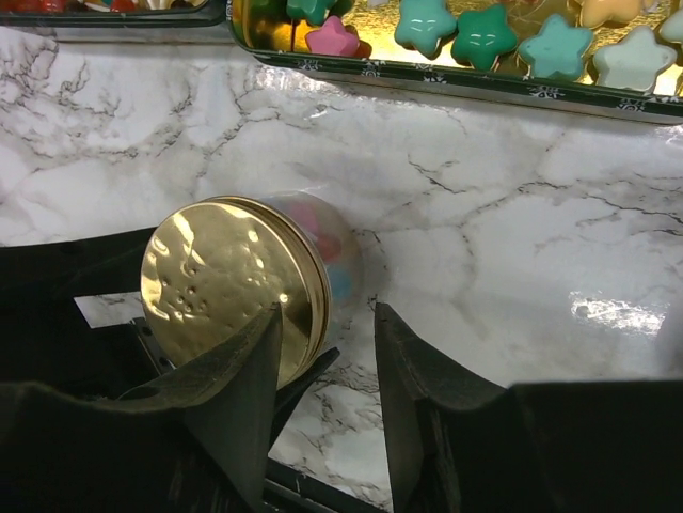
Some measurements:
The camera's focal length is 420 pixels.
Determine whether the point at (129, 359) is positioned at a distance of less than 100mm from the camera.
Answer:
No
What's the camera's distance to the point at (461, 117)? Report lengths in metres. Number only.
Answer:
0.180
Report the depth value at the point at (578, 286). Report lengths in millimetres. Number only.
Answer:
178
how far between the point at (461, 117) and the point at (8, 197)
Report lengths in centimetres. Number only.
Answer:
32.0
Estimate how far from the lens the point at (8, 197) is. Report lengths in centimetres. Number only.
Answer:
30.2
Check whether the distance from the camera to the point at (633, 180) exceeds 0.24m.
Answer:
No
